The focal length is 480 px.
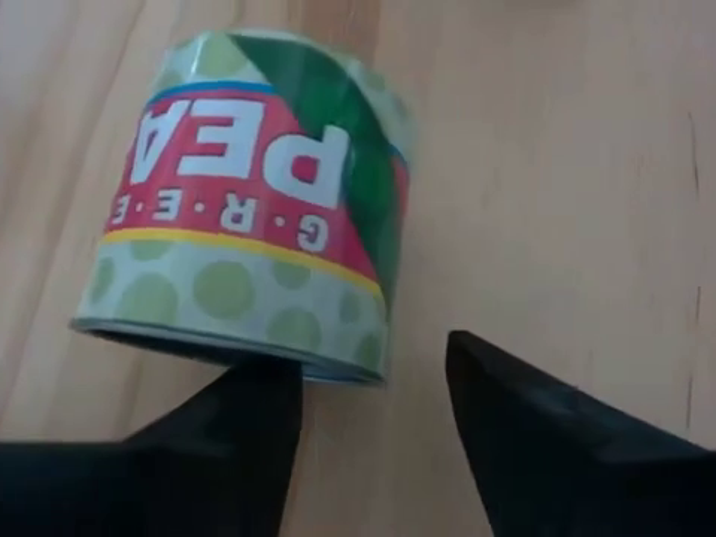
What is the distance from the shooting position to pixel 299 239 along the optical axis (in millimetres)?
77

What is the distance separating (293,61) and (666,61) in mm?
130

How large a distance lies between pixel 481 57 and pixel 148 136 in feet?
0.372

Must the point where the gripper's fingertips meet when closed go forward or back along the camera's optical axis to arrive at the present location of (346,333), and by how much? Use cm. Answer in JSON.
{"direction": "back", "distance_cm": 3.0}

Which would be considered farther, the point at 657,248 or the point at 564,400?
the point at 657,248

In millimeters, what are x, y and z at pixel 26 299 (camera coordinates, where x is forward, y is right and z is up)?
(140, -99, -9)

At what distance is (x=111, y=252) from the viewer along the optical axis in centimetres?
7.8

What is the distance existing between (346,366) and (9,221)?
0.431ft

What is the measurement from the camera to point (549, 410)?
0.069m

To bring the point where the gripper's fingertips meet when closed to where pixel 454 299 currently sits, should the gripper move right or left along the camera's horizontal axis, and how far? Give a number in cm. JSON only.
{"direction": "right", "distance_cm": 2.0}

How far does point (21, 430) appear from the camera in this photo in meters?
0.129

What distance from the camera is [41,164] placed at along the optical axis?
15.3 cm

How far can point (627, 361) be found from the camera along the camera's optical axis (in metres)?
0.127

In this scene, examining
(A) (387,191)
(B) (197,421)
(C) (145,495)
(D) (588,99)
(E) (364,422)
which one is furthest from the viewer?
(D) (588,99)

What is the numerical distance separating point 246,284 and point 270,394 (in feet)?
0.057

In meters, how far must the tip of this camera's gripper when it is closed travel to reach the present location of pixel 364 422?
0.026

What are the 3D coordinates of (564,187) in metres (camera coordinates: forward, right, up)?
(0.142, 0.059, 0.023)

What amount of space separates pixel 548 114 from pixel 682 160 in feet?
0.130

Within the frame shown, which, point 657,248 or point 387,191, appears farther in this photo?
point 657,248

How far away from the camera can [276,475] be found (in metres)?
0.078

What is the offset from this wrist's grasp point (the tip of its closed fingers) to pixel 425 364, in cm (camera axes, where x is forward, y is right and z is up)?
(2.0, 1.2, -0.6)

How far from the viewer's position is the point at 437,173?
0.475 ft

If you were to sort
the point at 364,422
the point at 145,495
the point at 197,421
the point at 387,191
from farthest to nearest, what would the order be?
1. the point at 364,422
2. the point at 387,191
3. the point at 197,421
4. the point at 145,495

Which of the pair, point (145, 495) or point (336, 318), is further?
point (336, 318)

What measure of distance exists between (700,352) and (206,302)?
125 mm

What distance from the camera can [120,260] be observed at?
0.076 metres

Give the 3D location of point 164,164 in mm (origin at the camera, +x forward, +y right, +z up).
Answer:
(79, -32, 17)
